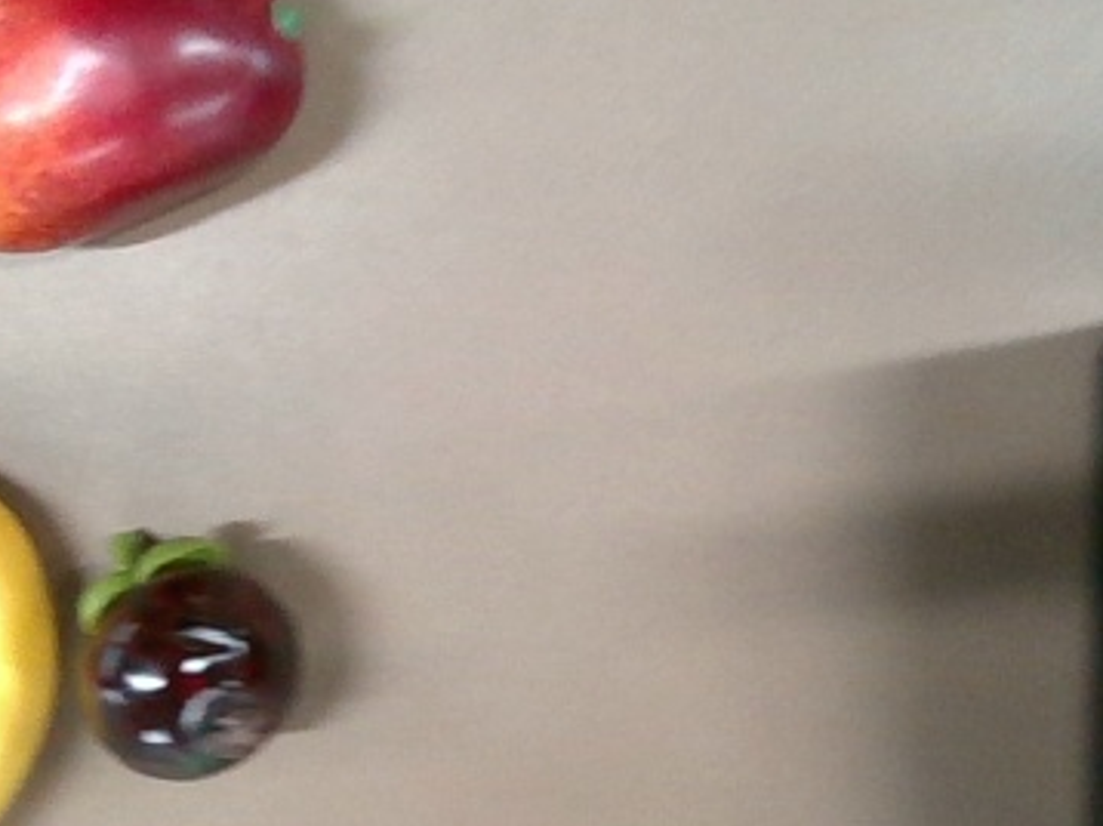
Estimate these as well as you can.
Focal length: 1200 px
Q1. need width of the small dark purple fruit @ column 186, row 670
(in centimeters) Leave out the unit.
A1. 5.7

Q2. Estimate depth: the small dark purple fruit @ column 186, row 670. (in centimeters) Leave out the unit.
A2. 31.5

